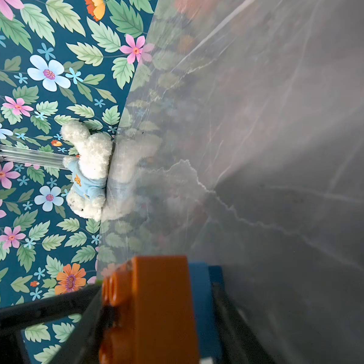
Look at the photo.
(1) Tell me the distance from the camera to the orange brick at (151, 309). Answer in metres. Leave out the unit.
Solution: 0.064
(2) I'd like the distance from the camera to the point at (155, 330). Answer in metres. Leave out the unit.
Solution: 0.062
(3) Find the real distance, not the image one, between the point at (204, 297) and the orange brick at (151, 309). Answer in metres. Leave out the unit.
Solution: 0.030
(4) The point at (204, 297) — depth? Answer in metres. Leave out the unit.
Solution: 0.086
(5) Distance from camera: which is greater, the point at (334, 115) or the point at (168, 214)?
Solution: point at (168, 214)
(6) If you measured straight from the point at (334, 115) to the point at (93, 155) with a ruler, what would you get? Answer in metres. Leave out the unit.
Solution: 0.523
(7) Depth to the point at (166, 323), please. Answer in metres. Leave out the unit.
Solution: 0.064
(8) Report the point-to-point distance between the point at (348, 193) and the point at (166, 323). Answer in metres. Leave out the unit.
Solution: 0.066
